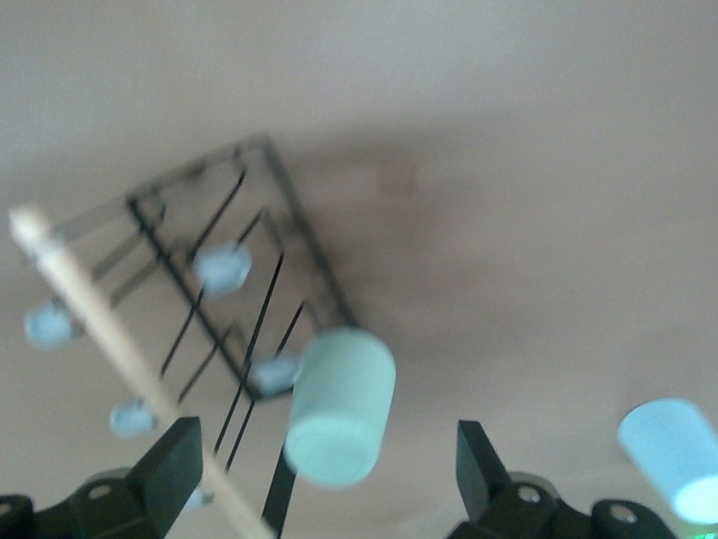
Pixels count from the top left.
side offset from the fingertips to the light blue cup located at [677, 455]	0.282 metres to the right
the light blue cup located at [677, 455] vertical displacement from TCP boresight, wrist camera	0.121 metres down
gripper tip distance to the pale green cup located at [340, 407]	0.101 metres
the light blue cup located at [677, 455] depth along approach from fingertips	0.189 metres
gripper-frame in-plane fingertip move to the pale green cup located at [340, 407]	0.001 metres to the left / 0.033 metres down
